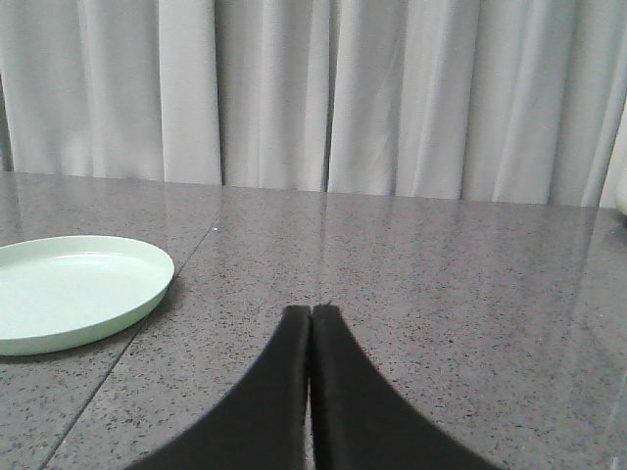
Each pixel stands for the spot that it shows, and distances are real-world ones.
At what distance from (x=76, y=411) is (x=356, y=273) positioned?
26.9 cm

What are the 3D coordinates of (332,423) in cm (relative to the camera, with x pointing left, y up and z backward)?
(-0.3, -2.9, -6.9)

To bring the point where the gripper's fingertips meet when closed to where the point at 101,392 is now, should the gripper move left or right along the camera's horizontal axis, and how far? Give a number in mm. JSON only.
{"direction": "left", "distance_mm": 124}

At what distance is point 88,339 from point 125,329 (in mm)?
29

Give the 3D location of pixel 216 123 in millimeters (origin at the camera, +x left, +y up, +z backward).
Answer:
(149, 148, -746)

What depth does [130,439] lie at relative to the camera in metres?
0.251

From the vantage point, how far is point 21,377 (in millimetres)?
297

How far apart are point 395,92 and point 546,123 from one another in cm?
23.9

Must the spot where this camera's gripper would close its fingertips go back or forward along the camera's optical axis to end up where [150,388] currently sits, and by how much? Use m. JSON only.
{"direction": "forward", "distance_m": 0.170}

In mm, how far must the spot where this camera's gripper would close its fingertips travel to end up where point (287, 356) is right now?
32

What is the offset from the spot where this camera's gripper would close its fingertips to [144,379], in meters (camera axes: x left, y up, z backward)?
(0.103, -0.069, -0.178)

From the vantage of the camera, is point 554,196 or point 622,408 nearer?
point 622,408

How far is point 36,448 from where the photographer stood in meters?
0.241

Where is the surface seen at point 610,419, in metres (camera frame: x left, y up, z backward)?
(-0.180, -0.121, -0.293)

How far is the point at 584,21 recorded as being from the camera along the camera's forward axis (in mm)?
723

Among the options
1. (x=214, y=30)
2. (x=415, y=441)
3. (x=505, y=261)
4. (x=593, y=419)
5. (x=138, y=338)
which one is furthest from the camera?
(x=214, y=30)

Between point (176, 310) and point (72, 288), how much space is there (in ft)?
0.324

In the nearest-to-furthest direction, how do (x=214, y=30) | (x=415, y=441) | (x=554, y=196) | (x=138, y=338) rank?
(x=415, y=441) → (x=138, y=338) → (x=214, y=30) → (x=554, y=196)

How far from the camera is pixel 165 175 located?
0.781 metres

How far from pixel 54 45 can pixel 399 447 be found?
2.753ft

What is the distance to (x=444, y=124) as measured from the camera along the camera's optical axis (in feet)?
2.502

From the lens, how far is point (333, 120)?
76.6cm

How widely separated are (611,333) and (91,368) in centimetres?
39.1

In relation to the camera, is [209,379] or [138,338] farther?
[138,338]

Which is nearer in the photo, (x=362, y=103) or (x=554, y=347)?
(x=554, y=347)

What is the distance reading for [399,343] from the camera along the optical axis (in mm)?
349

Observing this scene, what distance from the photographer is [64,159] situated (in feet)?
2.569
